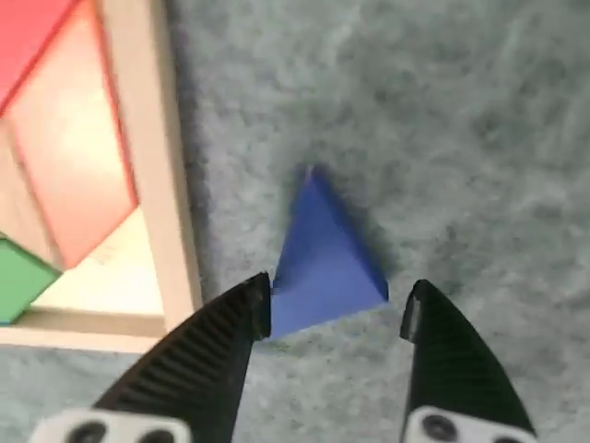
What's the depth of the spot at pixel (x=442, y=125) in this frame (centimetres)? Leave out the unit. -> 10.0
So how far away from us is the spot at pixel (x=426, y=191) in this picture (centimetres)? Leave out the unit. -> 11.1
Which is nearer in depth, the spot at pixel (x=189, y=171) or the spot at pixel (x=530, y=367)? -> spot at pixel (x=189, y=171)
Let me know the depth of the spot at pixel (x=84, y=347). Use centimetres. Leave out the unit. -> 14.9
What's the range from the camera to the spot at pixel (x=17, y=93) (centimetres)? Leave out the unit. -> 9.5
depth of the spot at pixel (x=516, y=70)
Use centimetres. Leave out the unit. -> 9.1
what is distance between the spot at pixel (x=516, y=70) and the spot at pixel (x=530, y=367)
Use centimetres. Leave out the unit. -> 11.2
